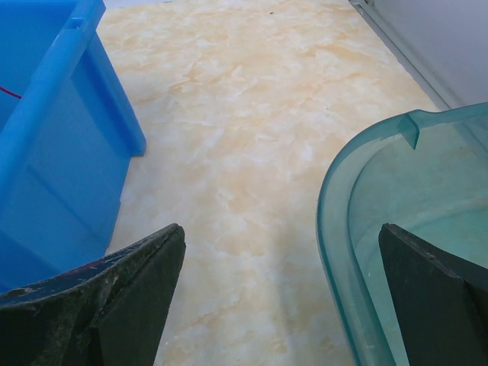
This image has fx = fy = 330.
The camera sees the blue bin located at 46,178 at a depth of 16.0 centimeters.
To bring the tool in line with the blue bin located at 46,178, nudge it left.
